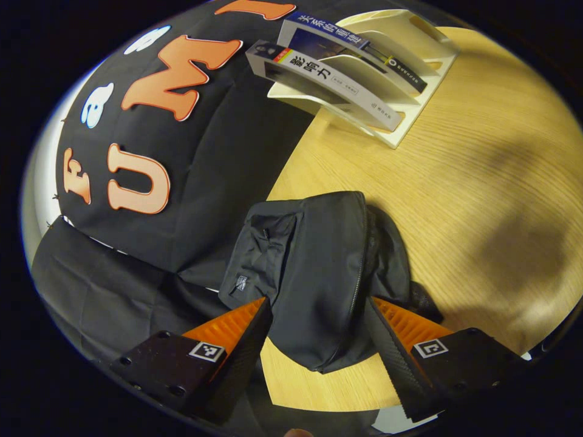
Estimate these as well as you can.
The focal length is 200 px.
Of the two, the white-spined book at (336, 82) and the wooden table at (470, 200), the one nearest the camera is the wooden table.
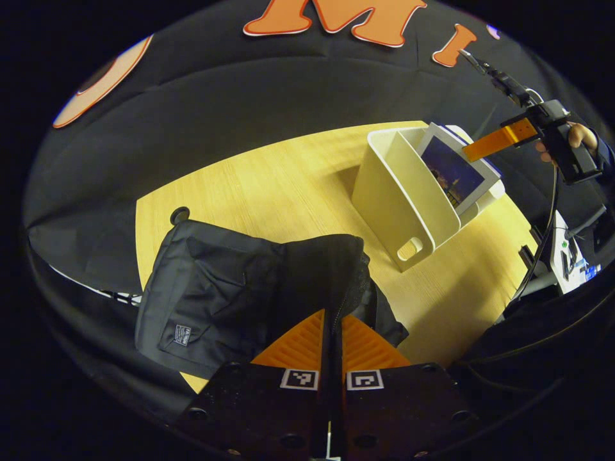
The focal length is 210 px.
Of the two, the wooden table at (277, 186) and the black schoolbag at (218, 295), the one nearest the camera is the black schoolbag.
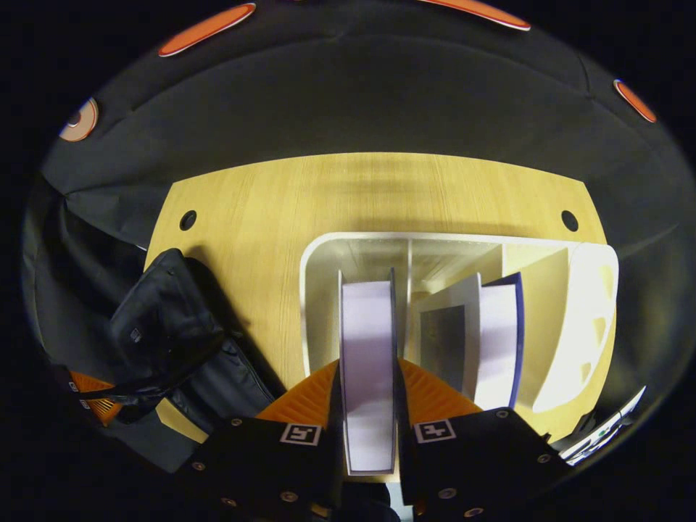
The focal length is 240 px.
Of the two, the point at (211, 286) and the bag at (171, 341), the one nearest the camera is the bag at (171, 341).
